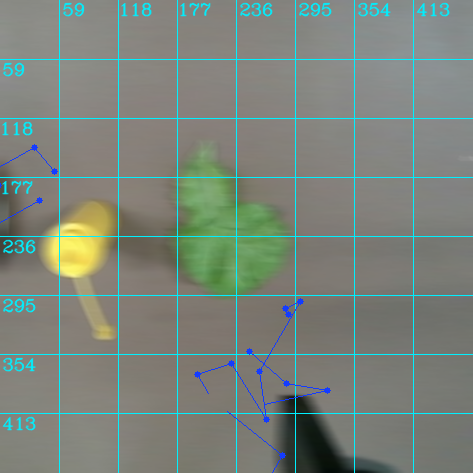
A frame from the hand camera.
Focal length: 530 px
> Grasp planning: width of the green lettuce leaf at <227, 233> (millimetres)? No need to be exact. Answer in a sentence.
The width of the green lettuce leaf at <227, 233> is 94 mm.
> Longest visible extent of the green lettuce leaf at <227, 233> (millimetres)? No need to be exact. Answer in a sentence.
Physically, the green lettuce leaf at <227, 233> is about 143 mm in length.
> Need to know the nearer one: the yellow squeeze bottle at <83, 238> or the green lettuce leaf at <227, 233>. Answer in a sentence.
In this photo, of the yellow squeeze bottle at <83, 238> and the green lettuce leaf at <227, 233>, the one closer to the camera is the yellow squeeze bottle.
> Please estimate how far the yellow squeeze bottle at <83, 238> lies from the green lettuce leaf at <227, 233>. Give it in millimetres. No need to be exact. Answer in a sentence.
The distance separating the yellow squeeze bottle at <83, 238> and the green lettuce leaf at <227, 233> is roughly 190 mm.
